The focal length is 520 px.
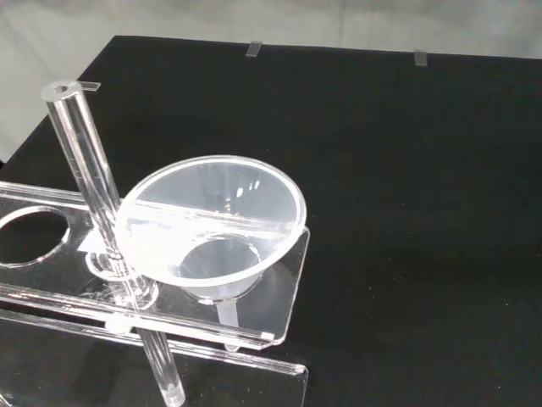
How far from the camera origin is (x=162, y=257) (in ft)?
0.89

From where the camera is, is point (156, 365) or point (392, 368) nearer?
point (156, 365)

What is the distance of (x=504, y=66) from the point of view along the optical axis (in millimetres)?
782

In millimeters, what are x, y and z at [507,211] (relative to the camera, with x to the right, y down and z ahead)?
(253, 8, 564)

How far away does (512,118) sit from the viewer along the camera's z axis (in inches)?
27.06

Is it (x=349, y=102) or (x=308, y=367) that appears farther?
(x=349, y=102)

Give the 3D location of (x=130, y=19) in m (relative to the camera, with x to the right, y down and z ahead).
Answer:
(-0.324, -0.423, 1.189)

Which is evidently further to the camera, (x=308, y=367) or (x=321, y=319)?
(x=321, y=319)

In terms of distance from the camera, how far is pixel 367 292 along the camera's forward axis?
1.609 feet

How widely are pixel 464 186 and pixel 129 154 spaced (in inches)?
15.84

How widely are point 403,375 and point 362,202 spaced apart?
0.21m

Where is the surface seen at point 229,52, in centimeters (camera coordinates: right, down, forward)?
(-7.1, -24.2, 82.9)

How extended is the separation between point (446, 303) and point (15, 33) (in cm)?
123.5

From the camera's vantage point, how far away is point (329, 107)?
71.4 cm

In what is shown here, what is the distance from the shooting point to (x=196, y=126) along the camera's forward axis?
68.7 centimetres

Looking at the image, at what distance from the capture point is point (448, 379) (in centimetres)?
42.7

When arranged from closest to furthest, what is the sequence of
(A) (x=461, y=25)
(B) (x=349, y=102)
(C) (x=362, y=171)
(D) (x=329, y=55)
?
(C) (x=362, y=171) → (B) (x=349, y=102) → (D) (x=329, y=55) → (A) (x=461, y=25)

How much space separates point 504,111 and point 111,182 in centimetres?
60.0

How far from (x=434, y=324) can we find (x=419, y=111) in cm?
33.9

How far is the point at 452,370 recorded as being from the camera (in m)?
0.43

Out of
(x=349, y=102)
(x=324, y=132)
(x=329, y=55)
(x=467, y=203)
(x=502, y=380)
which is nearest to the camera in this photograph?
(x=502, y=380)

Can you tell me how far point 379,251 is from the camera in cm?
52.6

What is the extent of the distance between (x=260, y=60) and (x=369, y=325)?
19.34 inches
